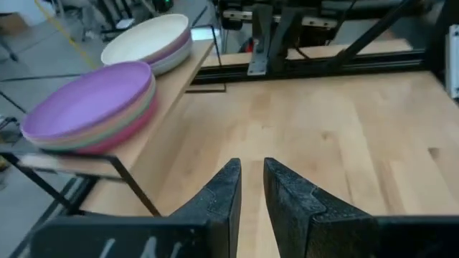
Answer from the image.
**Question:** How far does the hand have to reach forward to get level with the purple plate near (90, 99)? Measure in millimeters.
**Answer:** 271

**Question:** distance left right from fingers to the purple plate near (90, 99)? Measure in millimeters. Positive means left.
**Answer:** 240

